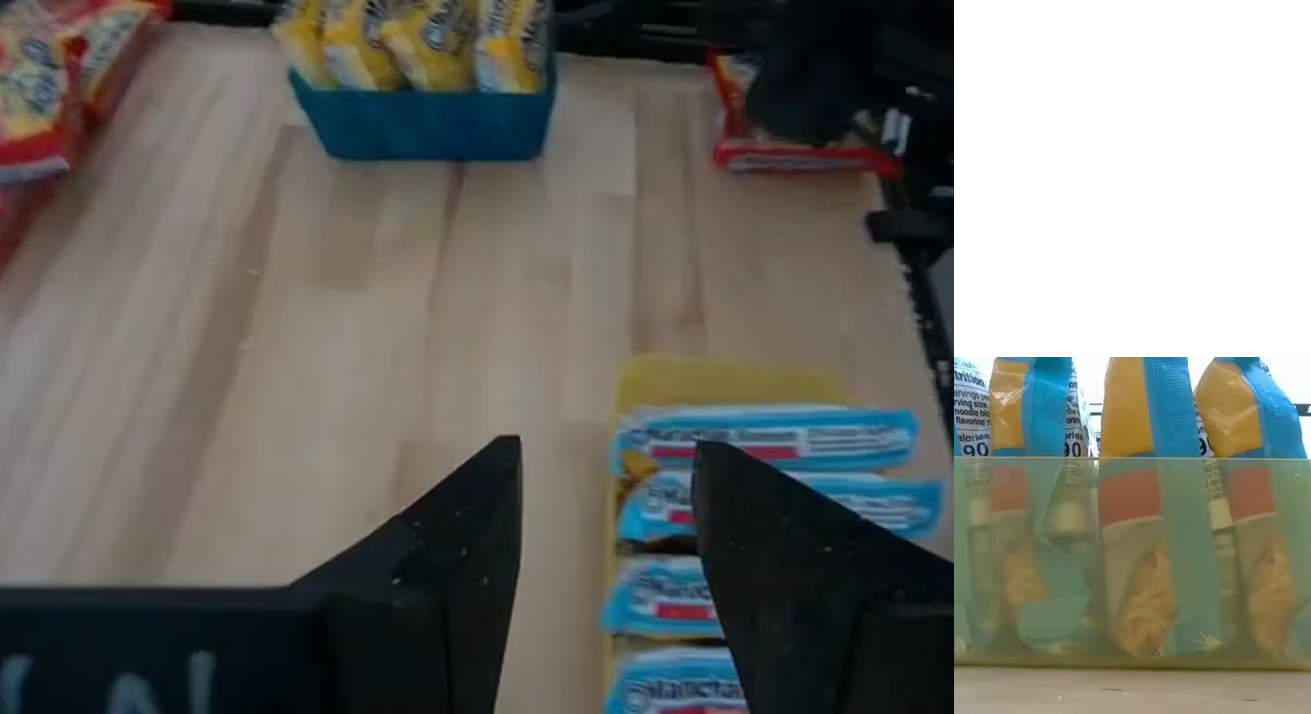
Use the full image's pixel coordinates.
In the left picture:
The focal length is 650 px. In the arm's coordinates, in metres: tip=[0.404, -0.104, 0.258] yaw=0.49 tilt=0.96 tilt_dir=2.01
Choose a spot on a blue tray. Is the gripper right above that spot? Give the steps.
Blue tray: at (422, 117)
Spot straight below the gripper: (539, 695)
Error right in the image ~ -0.093 m
Error up in the image ~ 0.357 m
Image right, in the arm's axes = (cos(yaw), sin(yaw)) = (cos(0.49), sin(0.49)) = (0.882, 0.471)
Image up, in the arm's axes = (-sin(yaw), cos(yaw)) = (-0.471, 0.882)
Move = error right * image right + error up * image up = -0.093 * (0.882, 0.471) + 0.357 * (-0.471, 0.882) = (-0.250, 0.271) m
Goal = tip + move = (0.404, -0.104) + (-0.250, 0.271) = (0.154, 0.167) m
Length of the move = sqrt((-0.250)**2 + 0.271**2) = 0.369 m
Lined up (within 0.02 m)? 0.369 >= 0.02, so no
